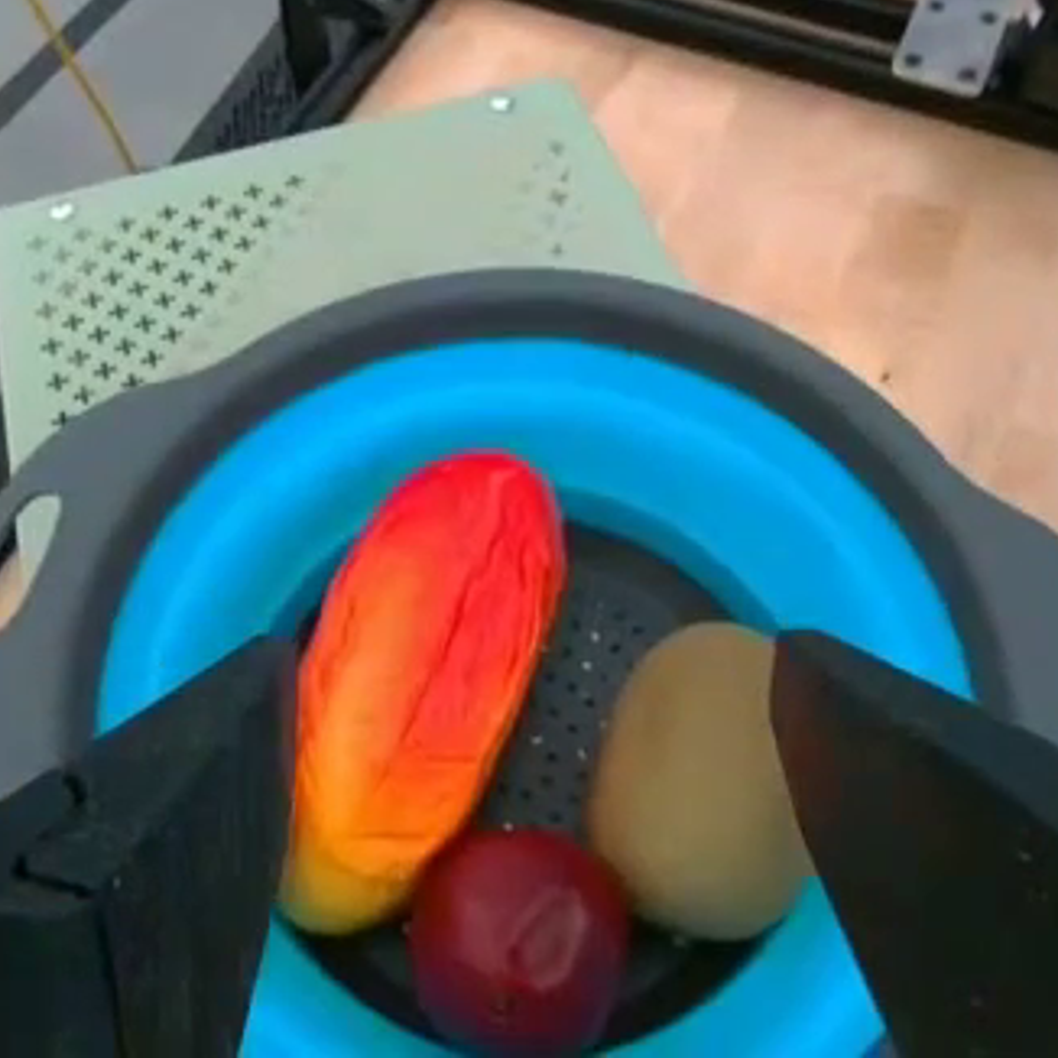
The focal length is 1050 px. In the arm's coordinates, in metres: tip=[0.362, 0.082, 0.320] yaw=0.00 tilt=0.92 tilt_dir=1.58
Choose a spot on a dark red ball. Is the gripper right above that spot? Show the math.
Dark red ball: at (517, 926)
Where the gripper would land: (494, 908)
Error right in the image ≈ 0.005 m
Error up in the image ≈ -0.004 m
Image right, in the arm's axes = (cos(yaw), sin(yaw)) = (cos(0.00), sin(0.00)) = (1.000, 0.000)
Image up, in the arm's axes = (-sin(yaw), cos(yaw)) = (0.000, 1.000)
Move = error right * image right + error up * image up = 0.005 * (1.000, 0.000) + (-0.004) * (0.000, 1.000) = (0.005, -0.004) m
New position = tip + move = (0.362, 0.082) + (0.005, -0.004) = (0.367, 0.078) m
Distance to move = sqrt(0.005^2 + (-0.004)^2) = 0.006 m
Lined up (within 0.02 m)? 0.006 < 0.02, so yes
